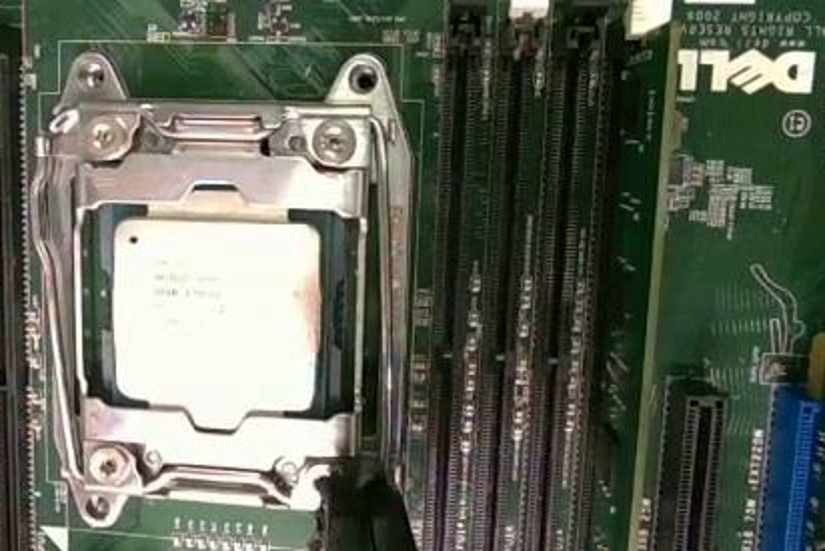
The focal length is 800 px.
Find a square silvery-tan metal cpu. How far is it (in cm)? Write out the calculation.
Pixel: (219, 317)
Edge pixels: (113, 322), (320, 328)
Apparent span = √((320 - 113)² + (328 - 322)²) = 207 px
Physical span ≈ 4.2 cm
Distance from the camera = focal length · physical span / apparent span = 800 · 4.2 / 207 = 16.2 cm
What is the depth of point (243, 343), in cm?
15.9
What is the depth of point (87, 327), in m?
0.17
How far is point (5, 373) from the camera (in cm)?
17.4
